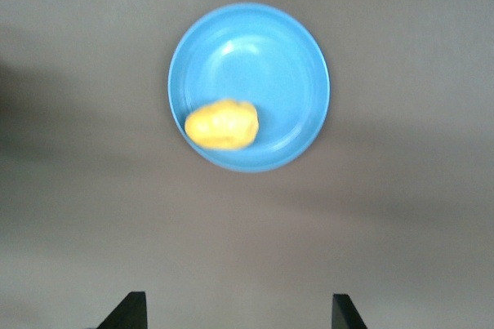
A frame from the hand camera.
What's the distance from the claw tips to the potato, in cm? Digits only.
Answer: 25
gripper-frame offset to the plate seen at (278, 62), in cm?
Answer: right by 3, then up by 19, then forward by 25
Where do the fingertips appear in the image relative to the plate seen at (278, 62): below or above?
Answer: Below.
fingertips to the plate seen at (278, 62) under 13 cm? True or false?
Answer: False.
